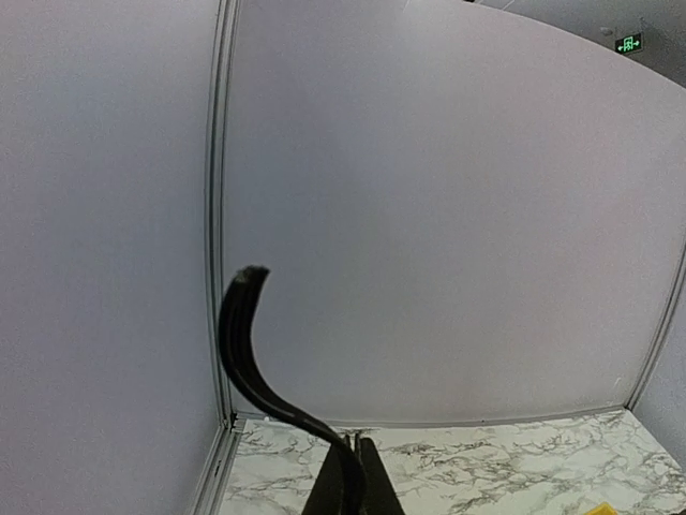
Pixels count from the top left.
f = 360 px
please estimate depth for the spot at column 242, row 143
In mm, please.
633 millimetres
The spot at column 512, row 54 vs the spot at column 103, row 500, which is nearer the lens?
The spot at column 103, row 500
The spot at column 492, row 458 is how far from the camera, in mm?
696 millimetres
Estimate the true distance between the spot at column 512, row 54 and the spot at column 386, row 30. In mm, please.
257 millimetres
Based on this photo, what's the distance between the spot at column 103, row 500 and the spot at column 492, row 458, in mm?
750 millimetres
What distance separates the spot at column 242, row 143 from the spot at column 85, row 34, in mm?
403 millimetres
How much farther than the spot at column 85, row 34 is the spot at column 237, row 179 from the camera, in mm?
419 millimetres
